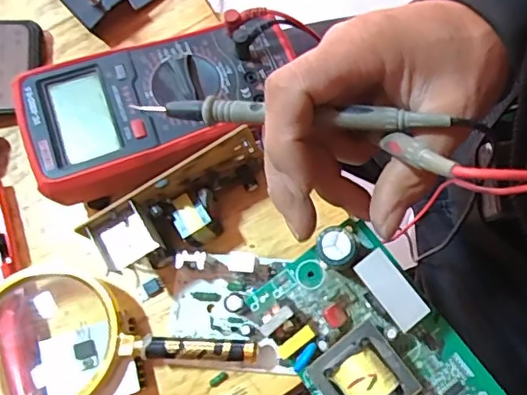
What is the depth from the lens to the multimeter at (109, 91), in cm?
36.4
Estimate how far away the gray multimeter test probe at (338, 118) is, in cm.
23.8
